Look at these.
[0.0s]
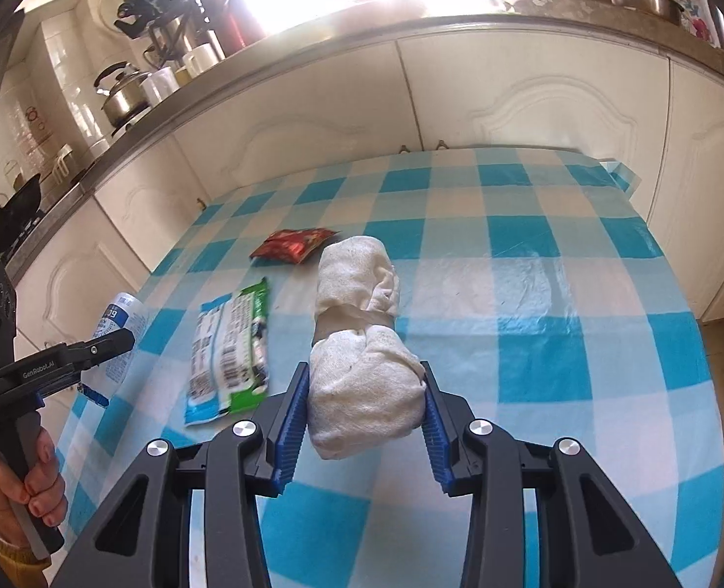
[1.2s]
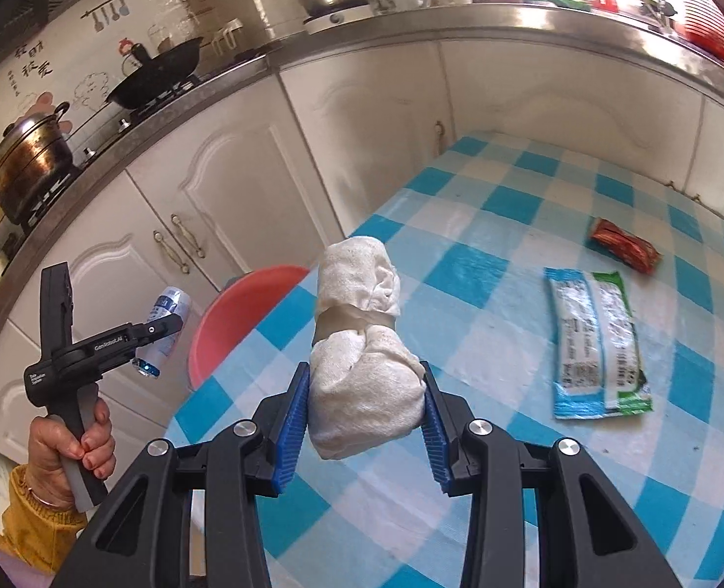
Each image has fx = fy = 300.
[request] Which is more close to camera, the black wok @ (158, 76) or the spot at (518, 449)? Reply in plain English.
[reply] The spot at (518, 449), I think.
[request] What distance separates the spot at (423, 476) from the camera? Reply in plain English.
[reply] Approximately 5.9 inches.
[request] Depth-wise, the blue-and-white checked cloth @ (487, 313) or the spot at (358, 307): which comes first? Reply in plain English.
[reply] Should be the spot at (358, 307).
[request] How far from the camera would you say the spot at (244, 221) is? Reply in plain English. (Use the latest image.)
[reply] Looks like 27.3 inches.
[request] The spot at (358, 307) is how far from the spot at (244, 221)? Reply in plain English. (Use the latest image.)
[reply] I'd say 26.2 inches.
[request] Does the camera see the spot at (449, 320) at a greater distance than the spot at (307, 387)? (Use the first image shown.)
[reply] Yes.
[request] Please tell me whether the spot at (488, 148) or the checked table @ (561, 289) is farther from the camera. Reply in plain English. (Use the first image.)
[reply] The spot at (488, 148) is more distant.
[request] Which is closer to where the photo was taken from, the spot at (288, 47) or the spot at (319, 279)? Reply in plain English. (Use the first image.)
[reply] The spot at (319, 279) is nearer.
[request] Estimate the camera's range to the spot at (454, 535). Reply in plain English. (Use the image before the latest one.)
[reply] Roughly 3.9 inches from the viewpoint.
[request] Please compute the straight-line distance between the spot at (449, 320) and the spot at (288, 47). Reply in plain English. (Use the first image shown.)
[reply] Looks like 14.4 inches.
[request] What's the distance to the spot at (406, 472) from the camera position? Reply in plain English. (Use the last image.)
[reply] I'd estimate 6.1 inches.
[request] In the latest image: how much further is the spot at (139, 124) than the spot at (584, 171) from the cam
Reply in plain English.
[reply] 3.7 inches, approximately.
